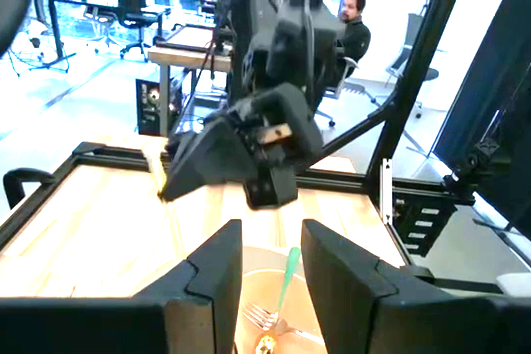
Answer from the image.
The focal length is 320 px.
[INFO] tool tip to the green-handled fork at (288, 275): 37.6 cm.
